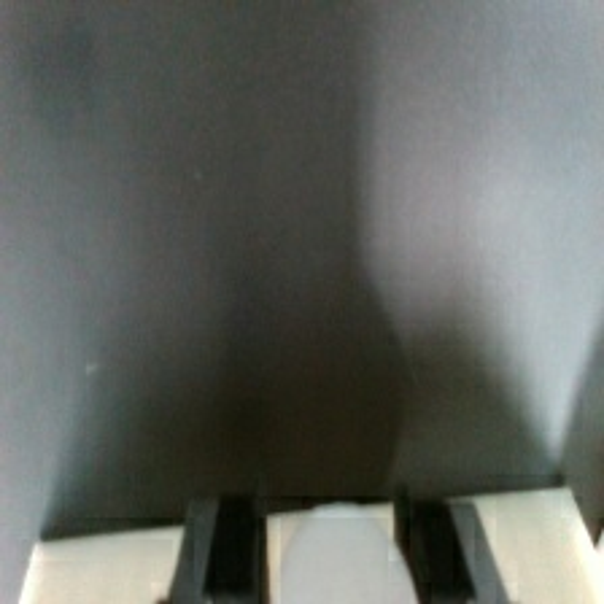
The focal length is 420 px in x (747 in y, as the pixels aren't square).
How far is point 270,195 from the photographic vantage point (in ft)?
0.228

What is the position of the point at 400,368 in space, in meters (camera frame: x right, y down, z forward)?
(0.019, 0.008, 0.084)

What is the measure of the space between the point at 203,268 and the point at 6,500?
0.173 ft

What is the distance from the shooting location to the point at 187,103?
6.3 cm

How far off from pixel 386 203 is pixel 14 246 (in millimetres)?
61

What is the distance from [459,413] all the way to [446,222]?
1.09 inches

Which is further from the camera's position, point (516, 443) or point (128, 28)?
point (516, 443)

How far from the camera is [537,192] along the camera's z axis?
0.242 ft

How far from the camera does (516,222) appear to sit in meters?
0.075

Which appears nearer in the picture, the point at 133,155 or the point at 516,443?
the point at 133,155

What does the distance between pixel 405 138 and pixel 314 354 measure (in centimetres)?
2.8

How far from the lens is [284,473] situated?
0.297 ft

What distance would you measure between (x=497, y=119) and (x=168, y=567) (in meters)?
0.074

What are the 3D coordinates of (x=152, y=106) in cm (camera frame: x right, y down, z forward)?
(-2.3, -1.6, 6.3)

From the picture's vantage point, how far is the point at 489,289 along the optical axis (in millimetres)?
80

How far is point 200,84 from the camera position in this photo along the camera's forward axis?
0.063 m

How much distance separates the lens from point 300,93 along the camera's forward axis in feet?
0.211

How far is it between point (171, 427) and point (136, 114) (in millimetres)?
36

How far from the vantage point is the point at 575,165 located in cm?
7.3

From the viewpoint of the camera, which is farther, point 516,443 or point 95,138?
point 516,443

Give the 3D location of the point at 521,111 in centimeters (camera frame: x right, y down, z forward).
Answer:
(3.5, -1.7, 6.9)
